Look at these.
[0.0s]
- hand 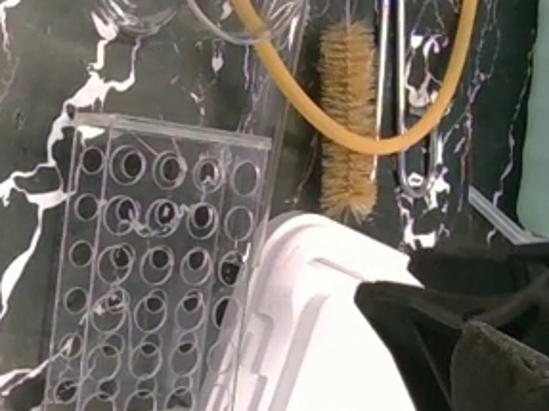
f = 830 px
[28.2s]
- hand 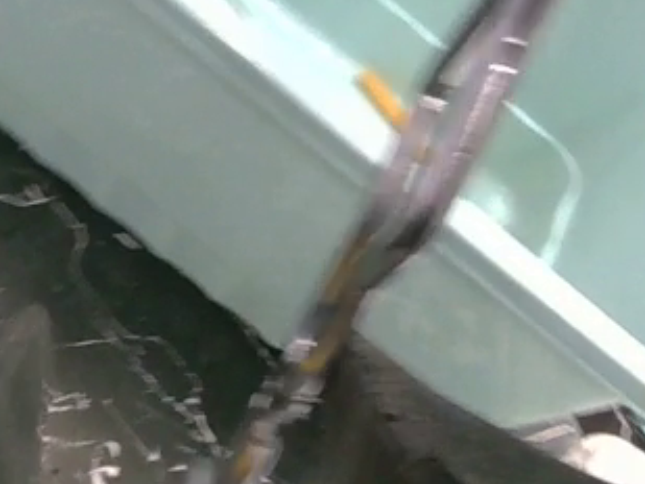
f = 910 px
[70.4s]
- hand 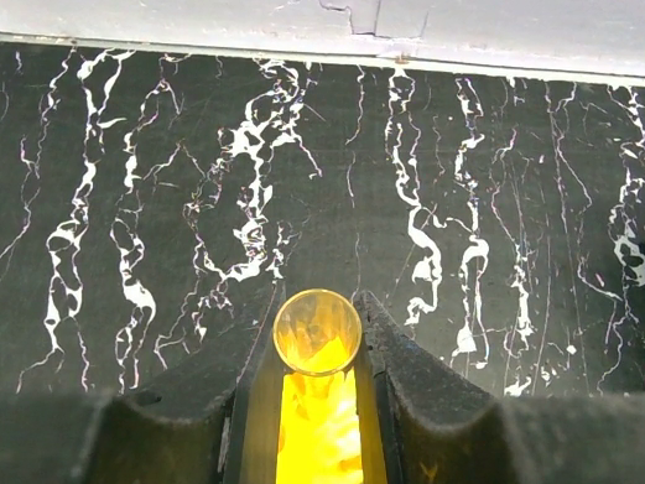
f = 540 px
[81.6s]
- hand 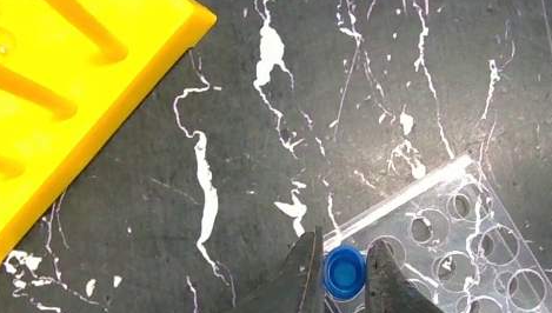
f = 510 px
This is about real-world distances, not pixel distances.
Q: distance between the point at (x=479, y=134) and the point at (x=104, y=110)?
160 millimetres

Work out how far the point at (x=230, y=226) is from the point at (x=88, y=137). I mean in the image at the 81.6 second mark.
69 millimetres

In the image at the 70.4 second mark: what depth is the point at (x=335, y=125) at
466 millimetres

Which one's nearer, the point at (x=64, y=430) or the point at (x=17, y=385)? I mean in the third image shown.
the point at (x=64, y=430)

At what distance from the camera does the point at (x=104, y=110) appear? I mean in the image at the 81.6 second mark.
225 millimetres

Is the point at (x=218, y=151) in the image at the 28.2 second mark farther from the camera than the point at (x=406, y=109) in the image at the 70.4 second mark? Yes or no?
no

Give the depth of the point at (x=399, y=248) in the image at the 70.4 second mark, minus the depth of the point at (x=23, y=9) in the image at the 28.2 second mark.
143 millimetres

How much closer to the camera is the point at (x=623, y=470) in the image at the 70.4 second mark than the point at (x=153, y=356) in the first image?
328 millimetres

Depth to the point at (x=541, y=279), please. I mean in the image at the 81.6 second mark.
202 millimetres

